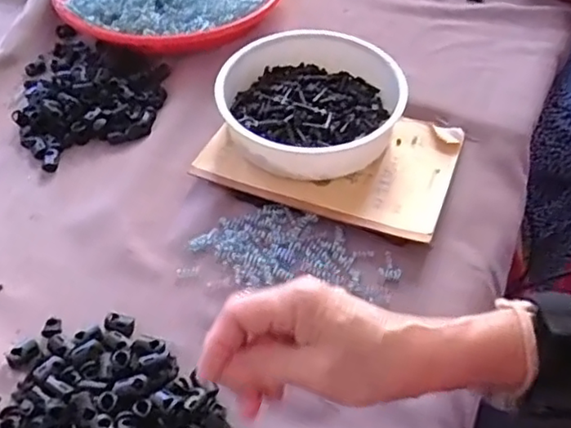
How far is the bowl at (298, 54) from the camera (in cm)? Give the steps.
Edge pixels: (214, 96), (408, 96)
Real span ≈ 17.4 cm
Apparent span = 408 - 214 = 194 px
Focal length ≈ 610 px
Depth = focal length × real span / apparent span = 610 × 17.4 / 194 = 54.7 cm
